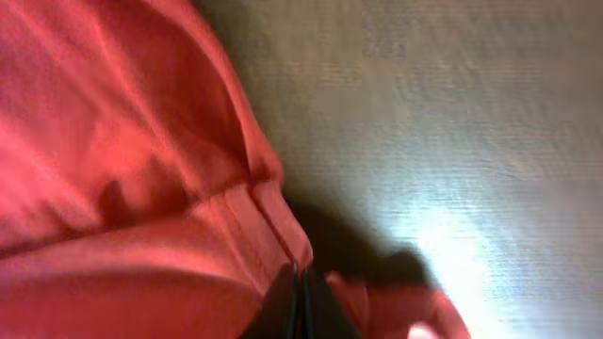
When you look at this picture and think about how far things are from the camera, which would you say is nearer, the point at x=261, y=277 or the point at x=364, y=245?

The point at x=261, y=277

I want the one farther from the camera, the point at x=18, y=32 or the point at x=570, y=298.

The point at x=570, y=298

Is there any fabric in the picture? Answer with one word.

Yes

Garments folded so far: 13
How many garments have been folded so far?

13 garments

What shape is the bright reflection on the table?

It is an irregular, blurry patch with soft edges.

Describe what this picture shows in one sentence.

A blurry close-up shows a rumpled red cloth with a hem or seam lying on a shiny brownish-grey surface, with a dark gripper tip at the bottom edge.

